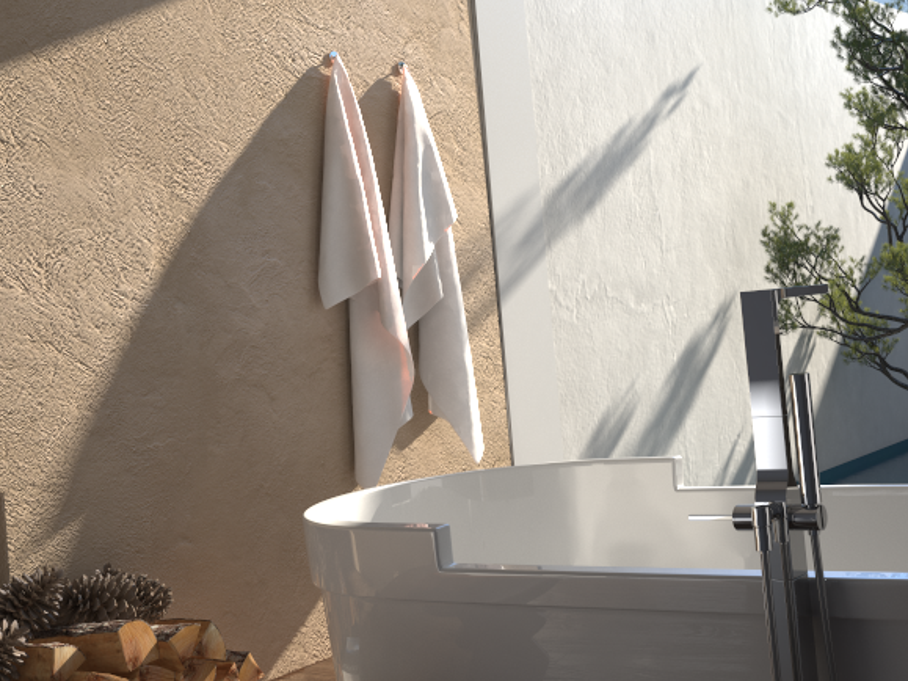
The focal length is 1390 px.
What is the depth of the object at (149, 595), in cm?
378.2
